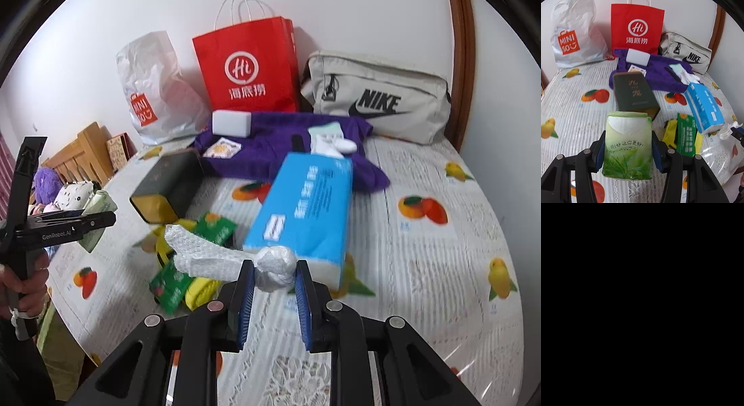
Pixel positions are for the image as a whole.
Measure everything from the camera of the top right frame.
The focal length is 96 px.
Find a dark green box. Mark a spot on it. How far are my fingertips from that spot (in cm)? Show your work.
Where the fingertips would meet: at (628, 133), depth ≈ 13.1 cm
Dark green box: at (635, 95), depth ≈ 18.6 cm
Forward = object depth − fingertip depth = 18.6 − 13.1 = 5.5 cm
Right of the fingertips ≈ 1.3 cm
Down from the fingertips ≈ -6.0 cm
Distance = √(forward² + right² + down²) = √(5.5² + 1.3² + (-6.0)²) = 8.2 cm
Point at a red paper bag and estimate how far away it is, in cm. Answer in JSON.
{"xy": [636, 28], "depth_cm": 30.1}
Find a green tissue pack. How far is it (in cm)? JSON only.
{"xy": [628, 148], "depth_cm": 9.1}
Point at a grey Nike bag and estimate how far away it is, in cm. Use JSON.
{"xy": [686, 53], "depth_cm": 35.9}
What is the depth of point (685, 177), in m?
0.143
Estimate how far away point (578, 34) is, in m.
0.223
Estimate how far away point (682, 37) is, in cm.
32.4
